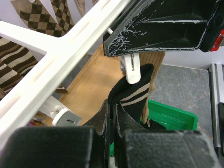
In this photo, of the point at (166, 72) and the point at (183, 40), the more distant one is the point at (166, 72).
In this photo, of the white clip located at (132, 72) and the point at (148, 30), the more distant one is the white clip located at (132, 72).
In this photo, of the point at (98, 9) and the point at (200, 101), the more distant one is the point at (200, 101).
In this photo, of the point at (95, 64) and the point at (191, 6), the more distant one is the point at (95, 64).
The straight-line distance between the point at (191, 6) and the white clip located at (132, 72) is 6.9 cm.
